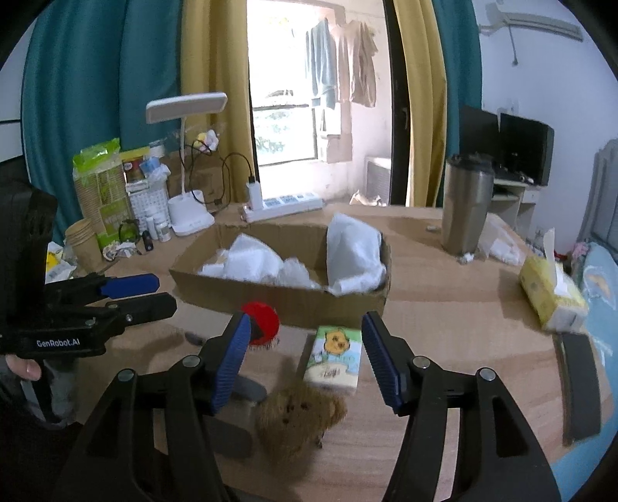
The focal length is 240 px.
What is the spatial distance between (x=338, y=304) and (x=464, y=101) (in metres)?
1.647

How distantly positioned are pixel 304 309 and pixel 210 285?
10.9 centimetres

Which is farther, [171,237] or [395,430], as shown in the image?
[171,237]

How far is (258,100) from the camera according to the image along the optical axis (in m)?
1.980

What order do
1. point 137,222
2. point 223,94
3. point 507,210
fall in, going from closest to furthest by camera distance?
point 223,94 → point 137,222 → point 507,210

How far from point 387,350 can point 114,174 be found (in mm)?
624

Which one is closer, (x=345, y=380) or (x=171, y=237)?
(x=345, y=380)

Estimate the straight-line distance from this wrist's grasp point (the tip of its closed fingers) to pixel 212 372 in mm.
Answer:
68

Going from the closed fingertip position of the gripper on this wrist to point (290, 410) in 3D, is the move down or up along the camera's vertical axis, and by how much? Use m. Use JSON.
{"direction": "down", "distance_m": 0.082}

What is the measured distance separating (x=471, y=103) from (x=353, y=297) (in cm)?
167.3

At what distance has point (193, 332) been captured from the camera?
0.257 m

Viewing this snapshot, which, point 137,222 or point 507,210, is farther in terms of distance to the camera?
point 507,210

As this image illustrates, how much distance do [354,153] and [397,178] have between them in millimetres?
1427

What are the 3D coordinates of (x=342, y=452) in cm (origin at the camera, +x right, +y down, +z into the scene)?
(2.9, 15.7, 13.7)

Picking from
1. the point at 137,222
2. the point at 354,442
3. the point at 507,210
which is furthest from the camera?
the point at 507,210

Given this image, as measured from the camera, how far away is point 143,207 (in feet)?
1.551

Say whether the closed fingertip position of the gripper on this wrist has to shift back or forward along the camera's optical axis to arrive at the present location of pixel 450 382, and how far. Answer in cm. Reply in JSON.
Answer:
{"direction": "back", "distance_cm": 6.5}

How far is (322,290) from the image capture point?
0.211 metres

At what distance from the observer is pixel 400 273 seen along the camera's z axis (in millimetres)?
332

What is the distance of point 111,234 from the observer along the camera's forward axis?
438mm

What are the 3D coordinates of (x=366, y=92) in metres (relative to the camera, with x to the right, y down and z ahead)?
(0.433, -1.145, 1.385)

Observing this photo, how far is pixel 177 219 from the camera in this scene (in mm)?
504

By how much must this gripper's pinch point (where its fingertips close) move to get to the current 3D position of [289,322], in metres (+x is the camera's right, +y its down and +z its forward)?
(-0.019, 0.041, 0.127)

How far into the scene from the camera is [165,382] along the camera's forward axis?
0.063 metres

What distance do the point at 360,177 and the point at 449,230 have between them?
2486 mm

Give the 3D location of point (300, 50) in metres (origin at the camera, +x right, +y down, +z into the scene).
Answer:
(-0.044, -1.621, 1.393)

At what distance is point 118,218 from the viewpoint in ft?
1.460
